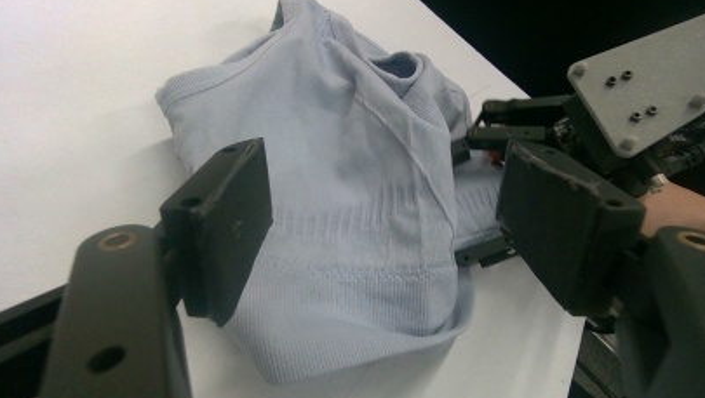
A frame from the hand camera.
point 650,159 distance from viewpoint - 20.3 cm
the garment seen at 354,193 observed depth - 20.0 cm
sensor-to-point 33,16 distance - 22.6 cm
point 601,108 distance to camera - 19.3 cm
